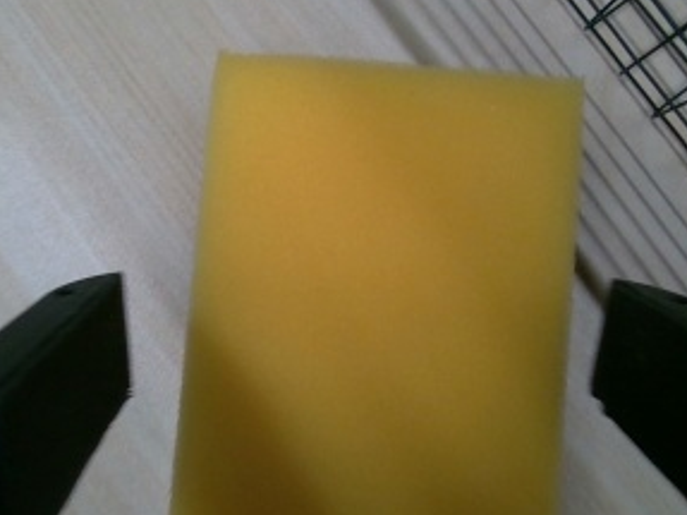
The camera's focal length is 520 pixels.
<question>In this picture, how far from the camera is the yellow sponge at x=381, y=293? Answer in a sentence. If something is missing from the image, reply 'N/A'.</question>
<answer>The distance from the camera to the yellow sponge at x=381, y=293 is 0.09m.</answer>
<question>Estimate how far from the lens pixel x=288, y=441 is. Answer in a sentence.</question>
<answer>Pixel x=288, y=441 sits 0.09m from the camera.</answer>
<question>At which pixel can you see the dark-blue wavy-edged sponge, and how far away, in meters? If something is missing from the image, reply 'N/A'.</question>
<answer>N/A</answer>
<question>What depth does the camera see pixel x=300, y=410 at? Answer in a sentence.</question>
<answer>Pixel x=300, y=410 has a depth from the camera of 0.09m.</answer>
